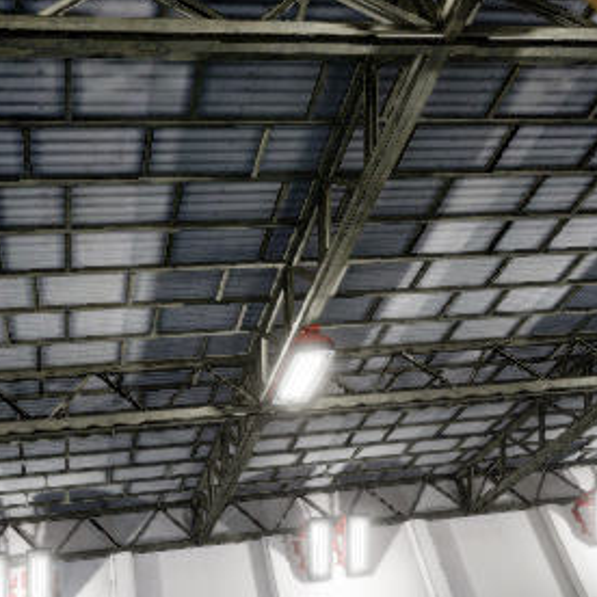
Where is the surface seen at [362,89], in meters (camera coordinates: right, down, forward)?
(0.68, -2.41, 7.93)

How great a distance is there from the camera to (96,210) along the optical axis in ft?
28.5

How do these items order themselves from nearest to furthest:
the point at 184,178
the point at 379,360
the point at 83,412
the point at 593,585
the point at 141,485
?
the point at 184,178 → the point at 83,412 → the point at 379,360 → the point at 141,485 → the point at 593,585

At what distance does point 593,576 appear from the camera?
68.8 ft

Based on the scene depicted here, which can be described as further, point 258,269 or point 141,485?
point 141,485

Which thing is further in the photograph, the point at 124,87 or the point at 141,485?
the point at 141,485

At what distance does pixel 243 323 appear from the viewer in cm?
1197

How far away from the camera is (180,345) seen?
39.6ft

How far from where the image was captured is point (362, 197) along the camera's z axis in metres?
7.97

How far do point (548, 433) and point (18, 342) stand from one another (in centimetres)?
1471

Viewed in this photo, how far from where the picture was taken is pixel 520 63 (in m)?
8.40

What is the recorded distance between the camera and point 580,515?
71.6 ft

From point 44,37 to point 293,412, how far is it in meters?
8.60

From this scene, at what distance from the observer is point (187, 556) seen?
18.1 meters

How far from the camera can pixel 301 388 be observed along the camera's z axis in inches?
433

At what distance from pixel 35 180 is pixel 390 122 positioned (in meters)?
4.16

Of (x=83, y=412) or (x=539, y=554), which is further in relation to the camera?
(x=539, y=554)

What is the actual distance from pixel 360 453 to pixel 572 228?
8803mm

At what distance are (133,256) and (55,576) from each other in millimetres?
10836

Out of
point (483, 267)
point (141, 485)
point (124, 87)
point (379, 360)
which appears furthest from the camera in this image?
point (141, 485)

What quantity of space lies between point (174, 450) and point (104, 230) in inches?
323

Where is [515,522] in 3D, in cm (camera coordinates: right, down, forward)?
(564, 593, 2121)

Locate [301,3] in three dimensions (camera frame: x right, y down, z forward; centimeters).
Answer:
(1, -301, 684)
